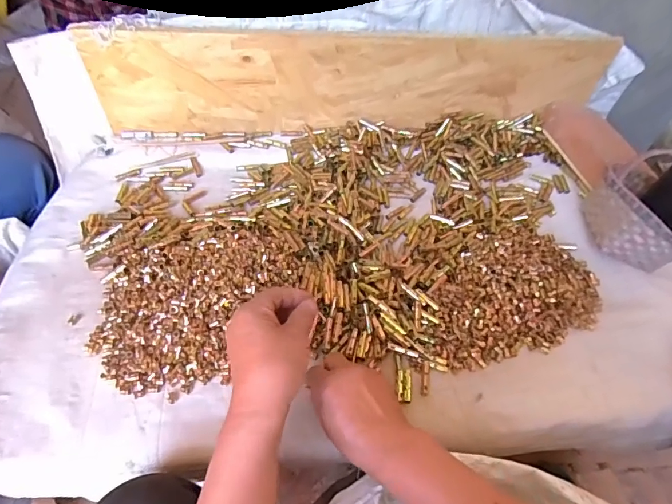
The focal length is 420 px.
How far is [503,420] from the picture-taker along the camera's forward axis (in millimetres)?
485

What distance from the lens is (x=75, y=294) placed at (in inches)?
22.33

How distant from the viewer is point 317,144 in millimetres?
782

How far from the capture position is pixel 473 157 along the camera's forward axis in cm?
78.5

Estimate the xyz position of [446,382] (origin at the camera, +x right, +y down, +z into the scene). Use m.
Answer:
(0.132, 0.156, 0.506)

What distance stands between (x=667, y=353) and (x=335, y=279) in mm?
428

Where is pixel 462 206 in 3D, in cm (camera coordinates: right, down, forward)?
(21.2, -7.6, 70.4)

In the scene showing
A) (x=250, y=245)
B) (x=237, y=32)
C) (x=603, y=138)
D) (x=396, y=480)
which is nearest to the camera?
(x=396, y=480)

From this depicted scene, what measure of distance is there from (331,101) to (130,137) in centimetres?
37.4

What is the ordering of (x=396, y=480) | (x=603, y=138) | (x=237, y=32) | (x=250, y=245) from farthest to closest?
(x=603, y=138) > (x=237, y=32) > (x=250, y=245) > (x=396, y=480)

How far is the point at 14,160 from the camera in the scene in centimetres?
70.8

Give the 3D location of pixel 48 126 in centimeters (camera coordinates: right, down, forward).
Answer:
(-51.3, -22.4, 75.3)

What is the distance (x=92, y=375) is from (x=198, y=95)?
0.478 metres

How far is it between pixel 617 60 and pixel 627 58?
16mm

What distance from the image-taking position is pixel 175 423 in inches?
18.17

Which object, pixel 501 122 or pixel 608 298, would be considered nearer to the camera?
pixel 608 298

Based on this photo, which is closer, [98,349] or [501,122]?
[98,349]

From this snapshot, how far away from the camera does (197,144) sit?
2.539 feet

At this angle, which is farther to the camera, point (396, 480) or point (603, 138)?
point (603, 138)

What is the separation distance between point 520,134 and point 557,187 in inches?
5.75

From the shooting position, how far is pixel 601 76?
2.538 feet

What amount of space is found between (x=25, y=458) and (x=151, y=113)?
557 millimetres

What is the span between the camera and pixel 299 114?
77.2 cm
